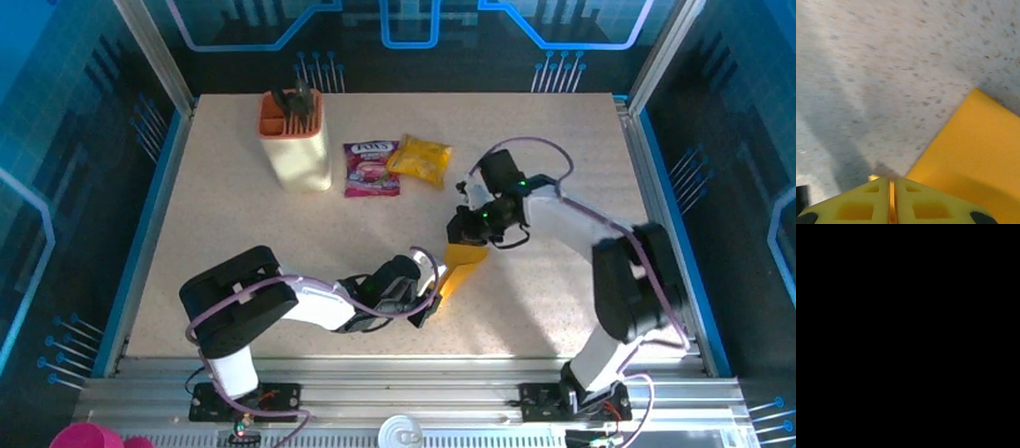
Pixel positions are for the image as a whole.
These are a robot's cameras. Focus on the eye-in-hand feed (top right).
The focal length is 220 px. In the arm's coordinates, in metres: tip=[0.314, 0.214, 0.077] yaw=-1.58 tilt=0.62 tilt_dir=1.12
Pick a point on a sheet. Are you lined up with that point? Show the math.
Sheet: at (1002, 155)
Going straight down, the gripper lands at: (948, 137)
Offset right in the picture ≈ 0.033 m
Offset up in the picture ≈ -0.006 m
Picture right, in the arm's axes = (cos(yaw), sin(yaw)) = (cos(-1.58), sin(-1.58)) = (-0.009, -1.000)
Picture up, in the arm's axes = (-sin(yaw), cos(yaw)) = (1.000, -0.009)
Move = offset right × picture right + offset up × picture up = 0.033 × (-0.009, -1.000) + (-0.006) × (1.000, -0.009) = (-0.006, -0.033) m
Goal = tip + move = (0.314, 0.214) + (-0.006, -0.033) = (0.308, 0.181) m
Distance to move = √((-0.006)² + (-0.033)²) = 0.034 m
Lined up (within 0.02 m)? 0.034 ≥ 0.02, so no
